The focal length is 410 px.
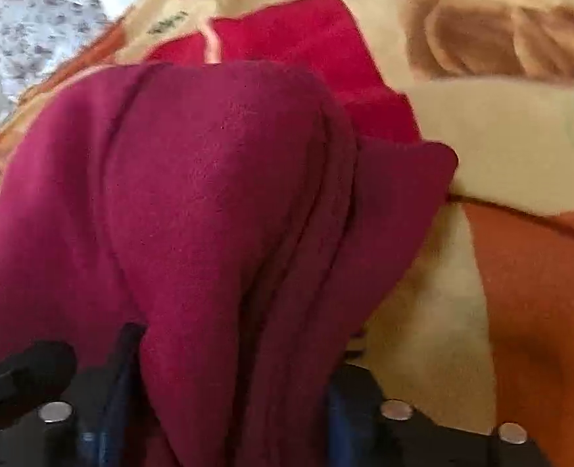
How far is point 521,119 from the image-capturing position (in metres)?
0.159

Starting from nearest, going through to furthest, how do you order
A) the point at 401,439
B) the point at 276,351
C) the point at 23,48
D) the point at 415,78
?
the point at 401,439 < the point at 276,351 < the point at 415,78 < the point at 23,48

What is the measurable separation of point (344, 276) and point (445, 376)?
6.2cm

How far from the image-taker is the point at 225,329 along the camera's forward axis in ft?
0.324

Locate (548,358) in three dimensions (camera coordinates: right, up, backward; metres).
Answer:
(0.103, -0.047, -0.127)

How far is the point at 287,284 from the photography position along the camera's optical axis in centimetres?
11.2

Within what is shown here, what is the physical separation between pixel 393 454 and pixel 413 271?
9.2 centimetres

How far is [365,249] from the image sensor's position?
12.5 cm

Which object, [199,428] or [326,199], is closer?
[199,428]

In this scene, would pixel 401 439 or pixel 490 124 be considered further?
pixel 490 124

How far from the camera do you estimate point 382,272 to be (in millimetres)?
123

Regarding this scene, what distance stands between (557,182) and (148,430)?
6.93 inches

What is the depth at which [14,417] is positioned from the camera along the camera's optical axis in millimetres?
115

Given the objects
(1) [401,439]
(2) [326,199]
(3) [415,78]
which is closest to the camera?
(1) [401,439]

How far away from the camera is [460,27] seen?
0.787 feet

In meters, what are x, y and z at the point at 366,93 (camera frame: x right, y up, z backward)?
(0.051, 0.084, -0.235)

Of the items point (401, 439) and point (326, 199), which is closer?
point (401, 439)

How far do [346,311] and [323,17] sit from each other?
10.48 inches

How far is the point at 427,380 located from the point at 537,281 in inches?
2.33

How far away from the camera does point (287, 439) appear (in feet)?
0.319

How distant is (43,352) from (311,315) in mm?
98

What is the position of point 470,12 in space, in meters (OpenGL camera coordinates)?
(0.142, 0.158, -0.245)

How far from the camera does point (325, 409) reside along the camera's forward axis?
0.323 ft
